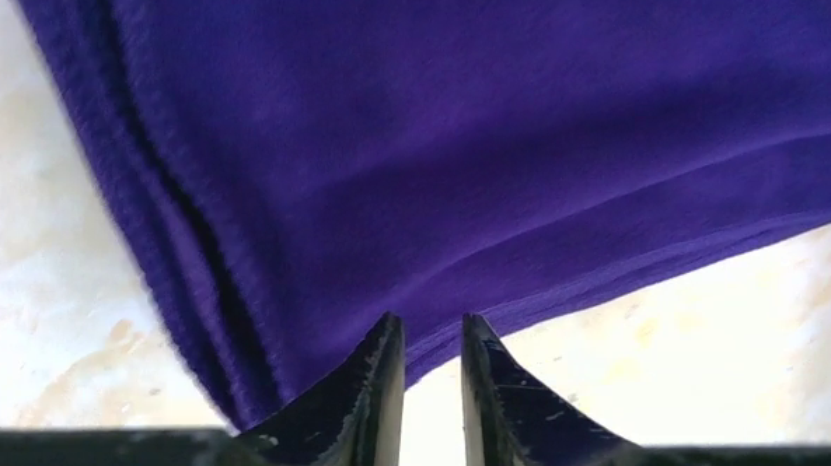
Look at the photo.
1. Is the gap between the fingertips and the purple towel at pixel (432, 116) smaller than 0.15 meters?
yes
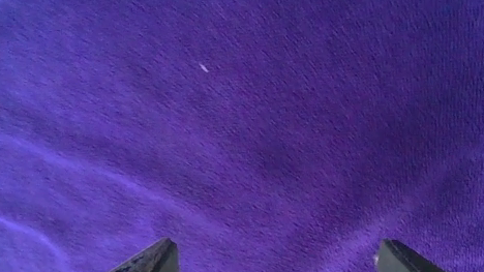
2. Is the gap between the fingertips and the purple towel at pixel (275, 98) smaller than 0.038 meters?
no
